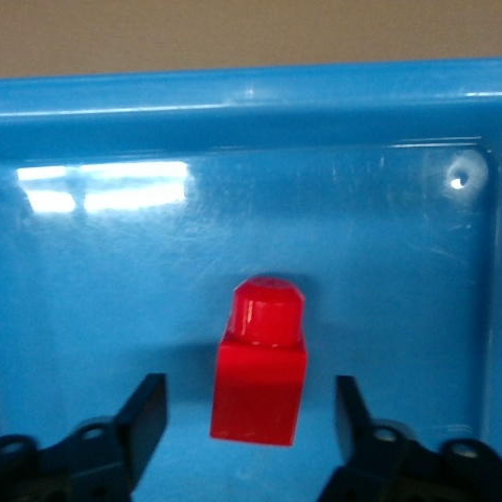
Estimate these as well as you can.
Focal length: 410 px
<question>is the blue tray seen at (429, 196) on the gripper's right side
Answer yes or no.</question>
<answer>Yes</answer>
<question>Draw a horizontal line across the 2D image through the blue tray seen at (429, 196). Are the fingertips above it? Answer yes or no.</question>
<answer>No.</answer>
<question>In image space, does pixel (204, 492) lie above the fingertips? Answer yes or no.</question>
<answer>No.</answer>
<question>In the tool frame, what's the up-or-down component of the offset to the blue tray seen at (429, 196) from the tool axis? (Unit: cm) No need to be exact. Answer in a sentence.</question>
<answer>In the tool frame, the up-or-down offset from the tool line to the blue tray seen at (429, 196) is 9 cm up.</answer>
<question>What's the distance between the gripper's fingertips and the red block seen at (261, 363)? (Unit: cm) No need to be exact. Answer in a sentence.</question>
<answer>From the fingertips, the distance to the red block seen at (261, 363) comes to 3 cm.</answer>
